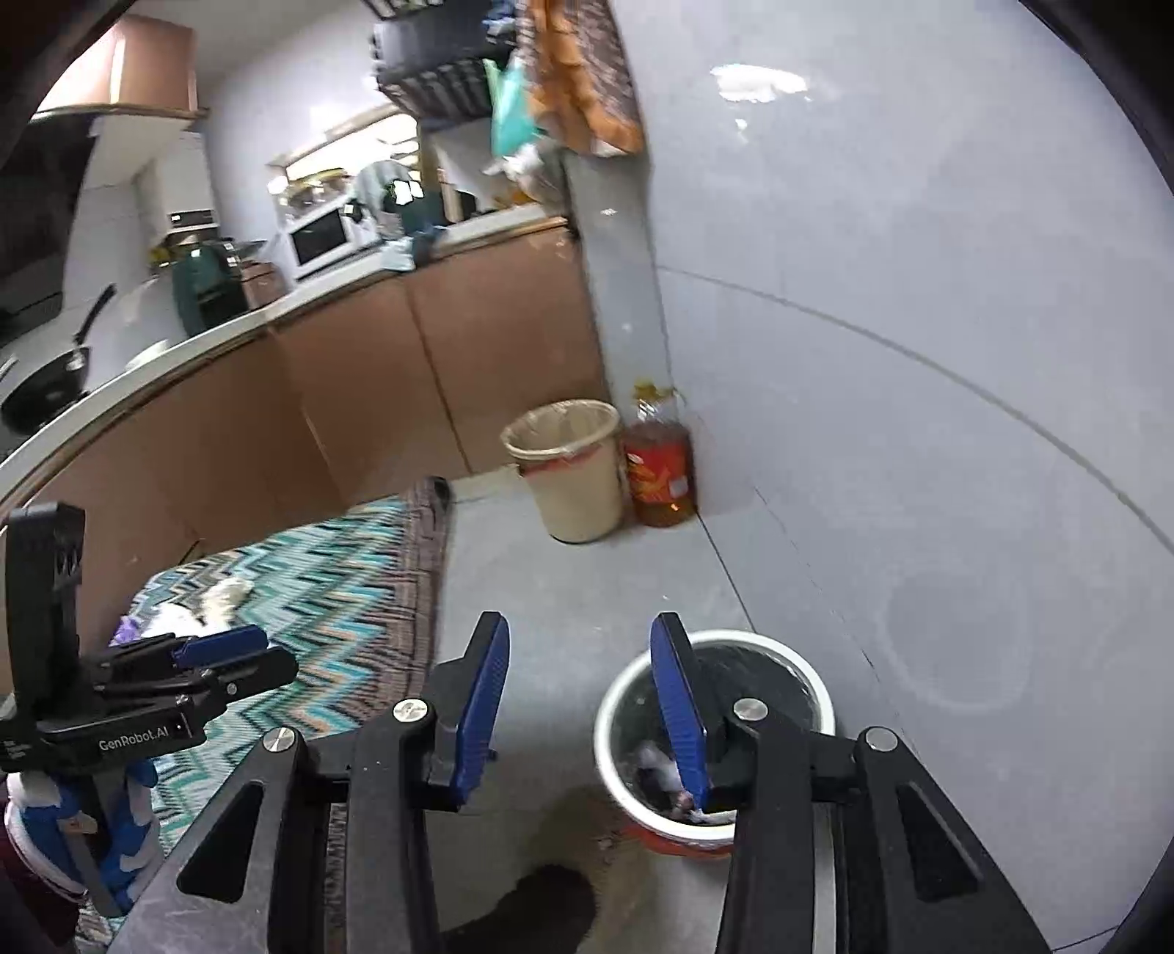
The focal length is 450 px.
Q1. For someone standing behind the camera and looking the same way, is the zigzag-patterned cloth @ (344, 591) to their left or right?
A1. Left.

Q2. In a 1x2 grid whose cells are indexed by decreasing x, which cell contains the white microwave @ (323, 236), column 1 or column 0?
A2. Column 1.

